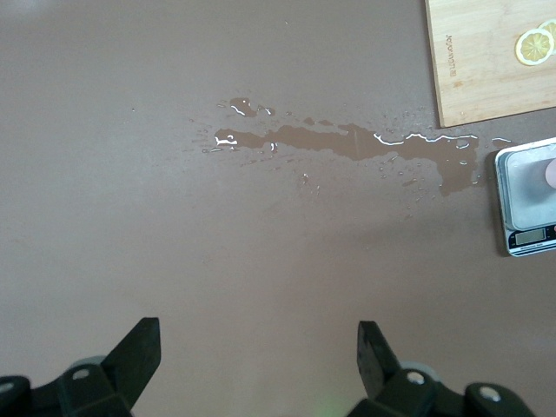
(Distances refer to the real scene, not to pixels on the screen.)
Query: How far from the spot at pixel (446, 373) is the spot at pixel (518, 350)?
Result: 15.1cm.
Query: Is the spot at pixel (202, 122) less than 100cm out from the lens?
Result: Yes.
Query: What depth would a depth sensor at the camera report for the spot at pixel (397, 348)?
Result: 67.3cm.
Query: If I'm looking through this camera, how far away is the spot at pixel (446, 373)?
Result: 67.9cm.
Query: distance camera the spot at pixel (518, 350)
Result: 67.2cm.
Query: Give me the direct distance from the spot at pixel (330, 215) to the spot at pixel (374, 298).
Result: 18.8cm.
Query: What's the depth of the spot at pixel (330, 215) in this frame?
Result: 63.6cm.
